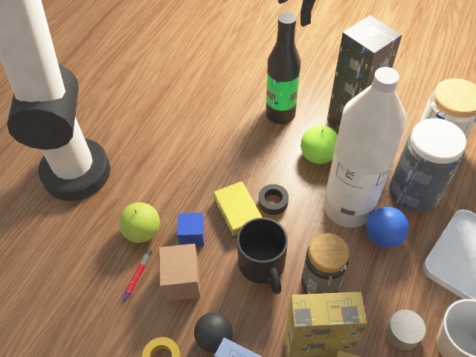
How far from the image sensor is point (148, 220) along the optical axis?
830 millimetres

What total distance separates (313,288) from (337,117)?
361 mm

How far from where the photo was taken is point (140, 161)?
3.180ft

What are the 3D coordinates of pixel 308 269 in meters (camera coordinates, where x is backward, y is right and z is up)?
(-0.744, 0.102, -0.132)

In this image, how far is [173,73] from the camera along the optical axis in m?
1.103

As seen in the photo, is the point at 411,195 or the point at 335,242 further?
the point at 411,195

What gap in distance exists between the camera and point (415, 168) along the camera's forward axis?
2.643 ft

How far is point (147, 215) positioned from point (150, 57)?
1.462 feet

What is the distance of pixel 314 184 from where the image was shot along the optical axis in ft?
3.050

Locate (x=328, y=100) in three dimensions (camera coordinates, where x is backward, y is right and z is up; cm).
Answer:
(-104.7, 18.4, 15.9)

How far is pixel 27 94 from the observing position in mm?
732

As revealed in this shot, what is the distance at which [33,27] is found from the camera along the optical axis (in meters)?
0.654

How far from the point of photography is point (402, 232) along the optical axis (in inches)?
31.89

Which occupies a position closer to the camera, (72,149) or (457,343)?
(457,343)

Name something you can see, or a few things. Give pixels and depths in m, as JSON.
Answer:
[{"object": "bottle", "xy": [365, 150], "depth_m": 0.707}, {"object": "block", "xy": [191, 229], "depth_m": 0.836}]

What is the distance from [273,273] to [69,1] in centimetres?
89.0

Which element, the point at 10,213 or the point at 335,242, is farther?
the point at 10,213

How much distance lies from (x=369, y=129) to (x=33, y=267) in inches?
22.81
